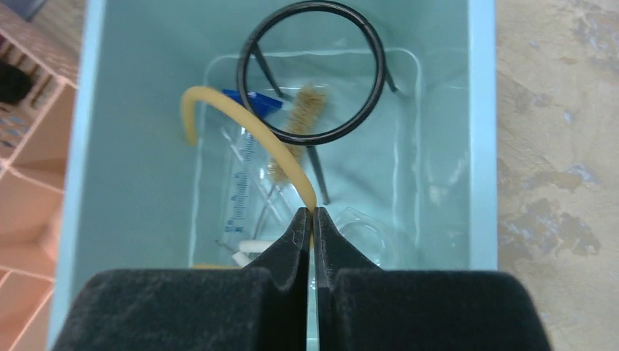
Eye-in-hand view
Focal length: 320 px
Give an estimate of the distance between the surface at (473, 207) and the surface at (480, 251). Answer in centimeters.
-> 1.8 centimeters
How much is the distance from the surface at (257, 197) to the surface at (237, 99)?
A. 17.9 centimeters B. 9.3 centimeters C. 4.8 centimeters D. 34.6 centimeters
-> B
Depth-wise, which is further back, the surface at (473, 207) or the surface at (257, 197)?
A. the surface at (257, 197) B. the surface at (473, 207)
-> A
Is the surface at (351, 237) further back in the scene than the surface at (107, 62)?
A. No B. Yes
-> B
Depth to the surface at (480, 251), please.
A. 6.8 centimeters B. 13.0 centimeters C. 3.5 centimeters D. 25.0 centimeters
-> B
If I'm looking through this camera, how far away is the surface at (593, 69)?
A. 26.3 centimeters B. 47.9 centimeters
-> A
The surface at (237, 99): more than 12 centimeters from the lens or not?
A. Yes B. No
-> A
